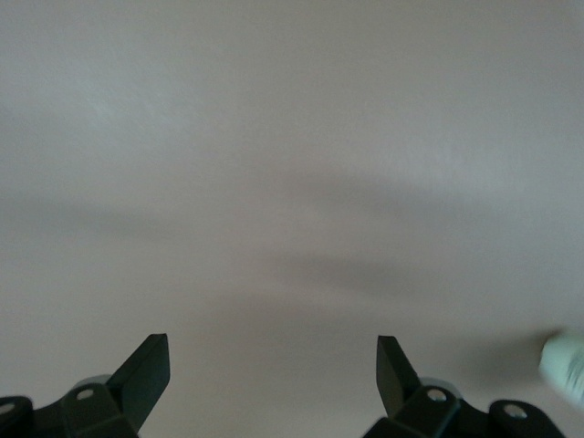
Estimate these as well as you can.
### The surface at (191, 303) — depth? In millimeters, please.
The depth is 401 mm.

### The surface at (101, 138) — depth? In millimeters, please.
The depth is 355 mm.

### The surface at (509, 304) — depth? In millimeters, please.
The depth is 444 mm.

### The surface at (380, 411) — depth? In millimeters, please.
The depth is 458 mm.

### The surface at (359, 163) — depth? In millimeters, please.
The depth is 386 mm.

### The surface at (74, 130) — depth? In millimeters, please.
The depth is 351 mm.

